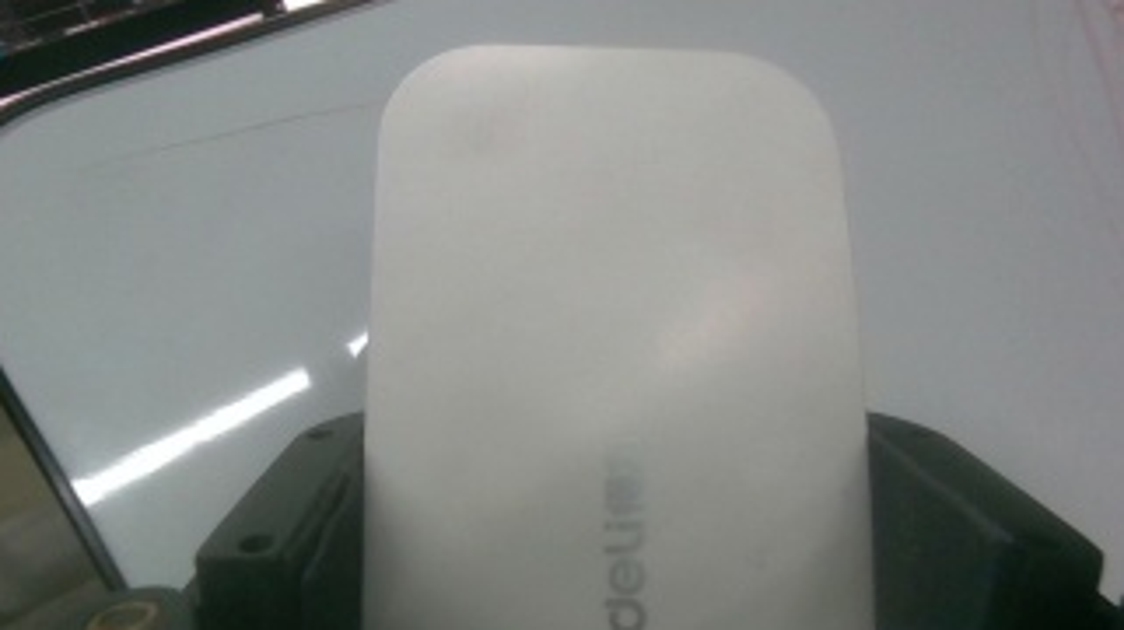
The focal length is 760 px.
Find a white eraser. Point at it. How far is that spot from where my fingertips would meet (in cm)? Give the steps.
Where the fingertips would meet: pixel (604, 467), depth ≈ 11.4 cm
White eraser: pixel (618, 610), depth ≈ 8.6 cm
Forward = object depth - fingertip depth = 8.6 - 11.4 = -2.8 cm
Right of the fingertips ≈ -0.1 cm
Down from the fingertips ≈ 1.4 cm
Straight-line distance = √(forward² + right² + down²) = √((-2.8)² + (-0.1)² + 1.4²) = 3.1 cm
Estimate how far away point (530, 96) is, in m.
0.102
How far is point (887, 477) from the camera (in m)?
0.088
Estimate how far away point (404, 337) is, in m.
0.093
